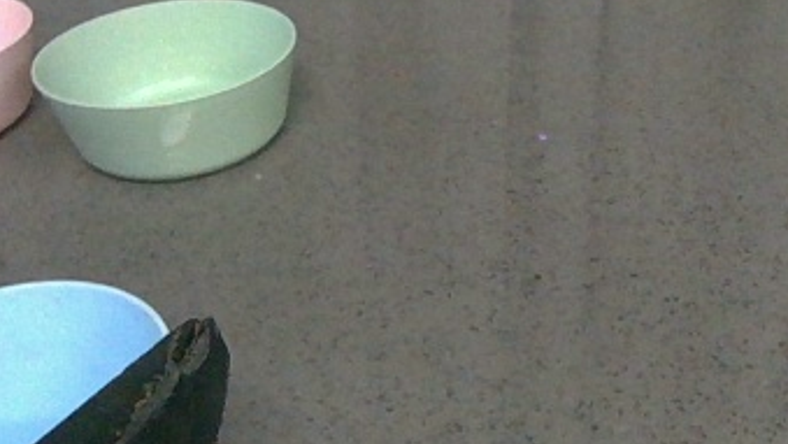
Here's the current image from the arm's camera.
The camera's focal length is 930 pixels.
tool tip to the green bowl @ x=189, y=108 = 32.7 cm
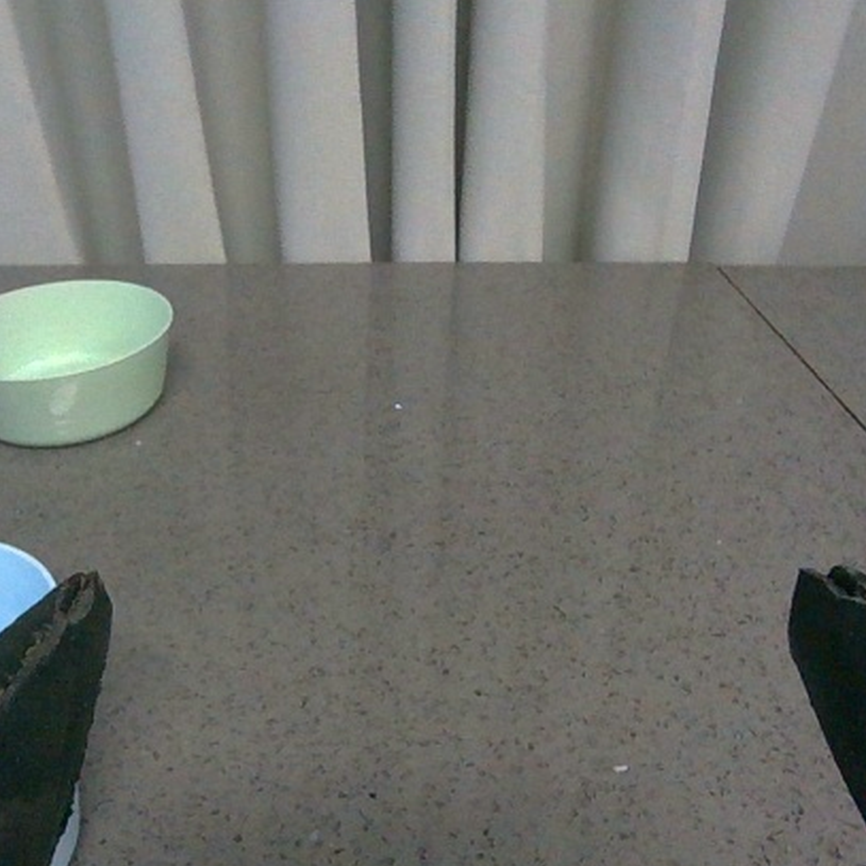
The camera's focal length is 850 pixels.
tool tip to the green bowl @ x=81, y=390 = 33.1 cm
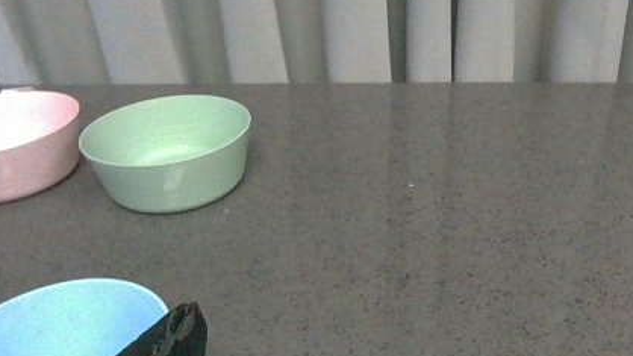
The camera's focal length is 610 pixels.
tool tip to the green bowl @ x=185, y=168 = 32.9 cm
